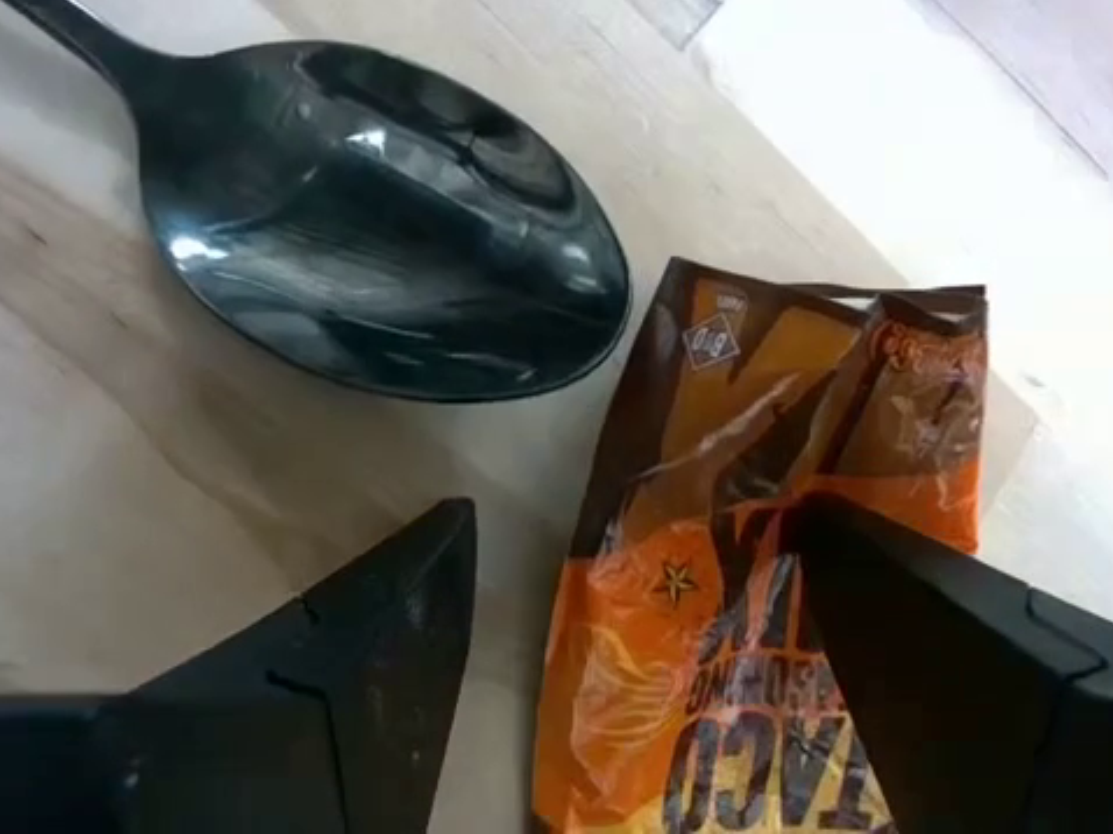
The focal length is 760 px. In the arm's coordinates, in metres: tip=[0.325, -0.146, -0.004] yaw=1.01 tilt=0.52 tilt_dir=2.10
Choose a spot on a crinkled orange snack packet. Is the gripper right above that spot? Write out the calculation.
Crinkled orange snack packet: at (785, 555)
Spot straight below the gripper: (656, 540)
Offset right in the picture: about 0.016 m
Offset up in the picture: about -0.002 m
Picture right, in the arm's axes = (cos(yaw), sin(yaw)) = (cos(1.01), sin(1.01)) = (0.532, 0.847)
Picture up, in the arm's axes = (-sin(yaw), cos(yaw)) = (-0.847, 0.532)
Move = offset right * picture right + offset up * picture up = 0.016 * (0.532, 0.847) + (-0.002) * (-0.847, 0.532) = (0.010, 0.012) m
New position = tip + move = (0.325, -0.146) + (0.010, 0.012) = (0.335, -0.134) m
Length of the move = sqrt(0.010^2 + 0.012^2) = 0.016 m
Lined up (within 0.02 m)? 0.016 < 0.02, so yes
